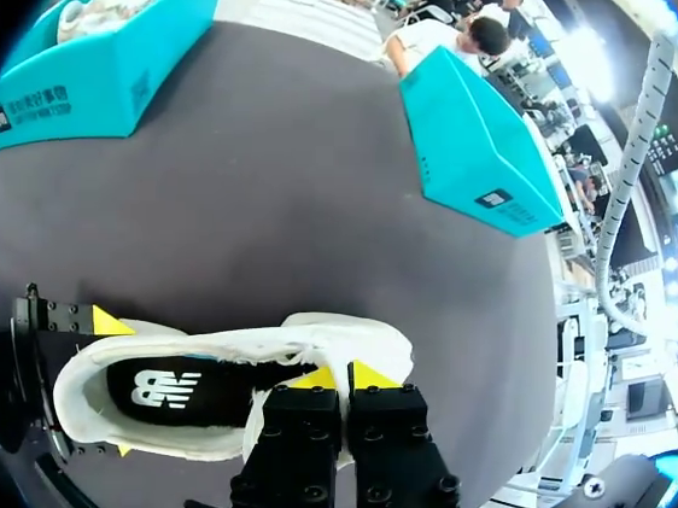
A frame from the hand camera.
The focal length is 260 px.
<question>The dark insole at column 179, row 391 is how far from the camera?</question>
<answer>about 14.1 centimetres</answer>
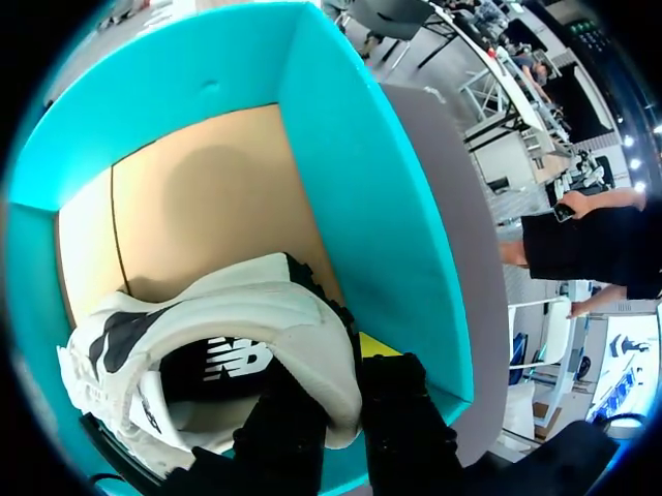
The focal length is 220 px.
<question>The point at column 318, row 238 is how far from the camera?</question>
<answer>about 20.5 centimetres</answer>
